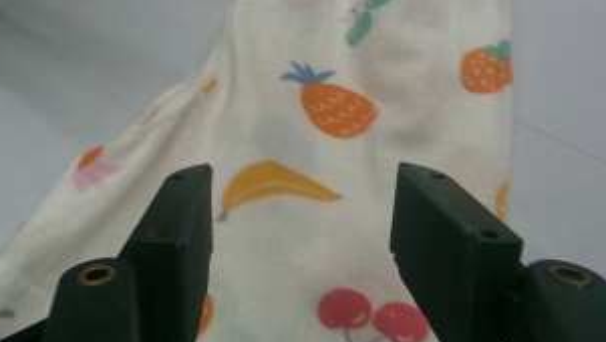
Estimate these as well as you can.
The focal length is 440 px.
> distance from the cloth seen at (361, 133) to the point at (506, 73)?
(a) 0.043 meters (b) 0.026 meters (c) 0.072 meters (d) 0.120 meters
(c) 0.072 meters
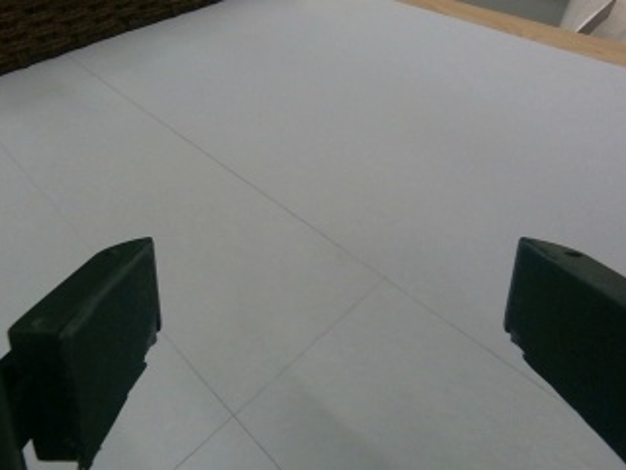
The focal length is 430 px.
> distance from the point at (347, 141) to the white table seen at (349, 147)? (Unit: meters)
0.007 meters
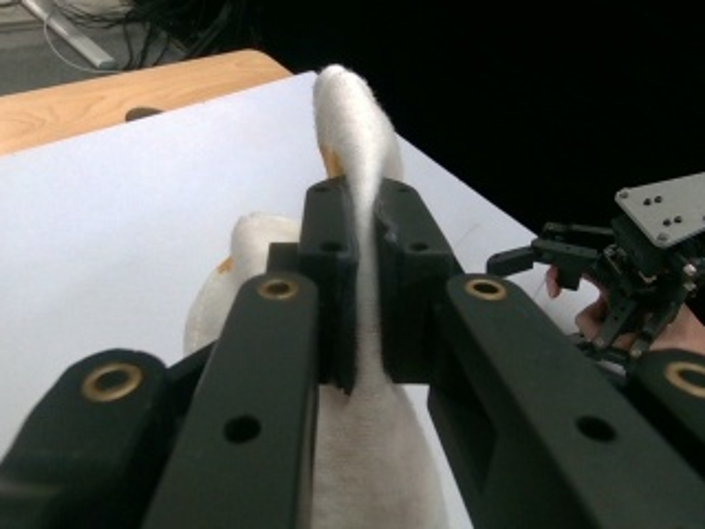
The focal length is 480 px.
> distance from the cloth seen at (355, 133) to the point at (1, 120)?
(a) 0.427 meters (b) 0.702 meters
(a) 0.427 meters
